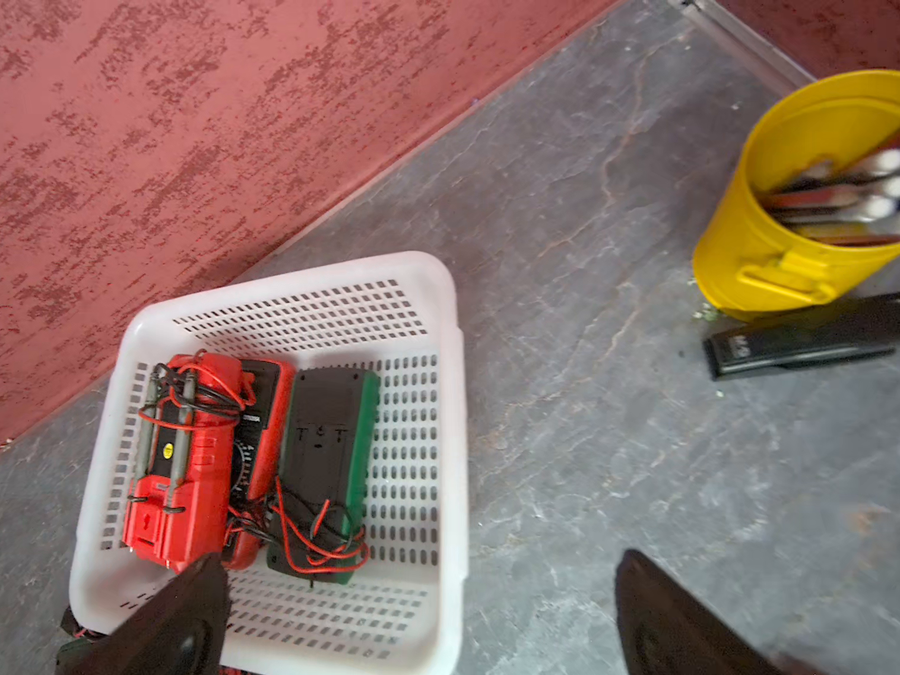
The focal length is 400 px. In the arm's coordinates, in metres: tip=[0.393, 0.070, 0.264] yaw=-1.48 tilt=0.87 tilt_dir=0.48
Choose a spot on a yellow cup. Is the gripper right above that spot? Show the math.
Yellow cup: pixel (745, 244)
Where the gripper would land: (545, 520)
Error right in the picture ≈ 0.136 m
Error up in the picture ≈ 0.149 m
Picture right, in the arm's axes = (cos(yaw), sin(yaw)) = (cos(-1.48), sin(-1.48)) = (0.091, -0.996)
Picture up, in the arm's axes = (-sin(yaw), cos(yaw)) = (0.996, 0.091)
Move = error right × picture right + error up × picture up = 0.136 × (0.091, -0.996) + 0.149 × (0.996, 0.091) = (0.161, -0.122) m
Goal = tip + move = (0.393, 0.070) + (0.161, -0.122) = (0.554, -0.052) m
Distance to move = √(0.161² + (-0.122)²) = 0.202 m
Lined up (within 0.02 m)? 0.202 ≥ 0.02, so no
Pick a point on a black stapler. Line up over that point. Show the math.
Black stapler: pixel (817, 336)
Where the gripper would land: (545, 520)
Error right in the picture ≈ 0.174 m
Error up in the picture ≈ 0.106 m
Picture right, in the arm's axes = (cos(yaw), sin(yaw)) = (cos(-1.48), sin(-1.48)) = (0.091, -0.996)
Picture up, in the arm's axes = (-sin(yaw), cos(yaw)) = (0.996, 0.091)
Move = error right × picture right + error up × picture up = 0.174 × (0.091, -0.996) + 0.106 × (0.996, 0.091) = (0.121, -0.164) m
Goal = tip + move = (0.393, 0.070) + (0.121, -0.164) = (0.514, -0.094) m
Distance to move = √(0.121² + (-0.164)²) = 0.204 m
Lined up before the move (within 0.02 m)? 0.204 ≥ 0.02, so no
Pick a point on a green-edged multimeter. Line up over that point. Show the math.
Green-edged multimeter: pixel (330, 456)
Where the gripper would land: (545, 520)
Error right in the picture ≈ -0.174 m
Error up in the picture ≈ 0.046 m
Picture right, in the arm's axes = (cos(yaw), sin(yaw)) = (cos(-1.48), sin(-1.48)) = (0.091, -0.996)
Picture up, in the arm's axes = (-sin(yaw), cos(yaw)) = (0.996, 0.091)
Move = error right × picture right + error up × picture up = -0.174 × (0.091, -0.996) + 0.046 × (0.996, 0.091) = (0.030, 0.177) m
Goal = tip + move = (0.393, 0.070) + (0.030, 0.177) = (0.423, 0.247) m
Distance to move = √(0.030² + 0.177²) = 0.180 m
Lined up before the move (within 0.02 m)? 0.180 ≥ 0.02, so no
